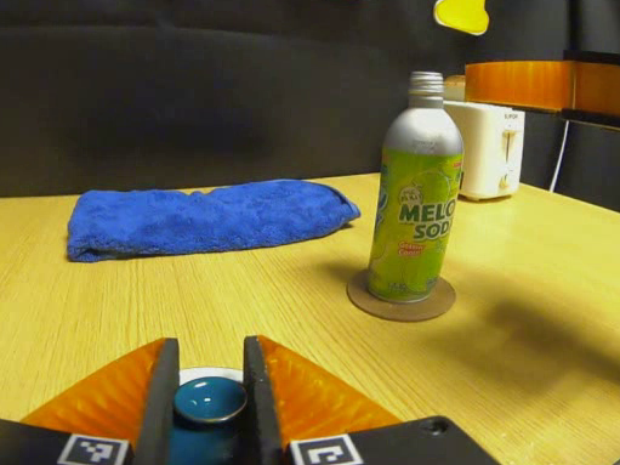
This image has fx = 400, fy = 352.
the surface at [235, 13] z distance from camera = 43.4 cm.
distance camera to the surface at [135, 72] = 42.0 cm.
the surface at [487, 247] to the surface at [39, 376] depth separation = 25.7 cm.
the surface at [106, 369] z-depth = 11.1 cm.
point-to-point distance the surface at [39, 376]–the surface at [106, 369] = 12.7 cm.
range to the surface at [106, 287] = 30.3 cm.
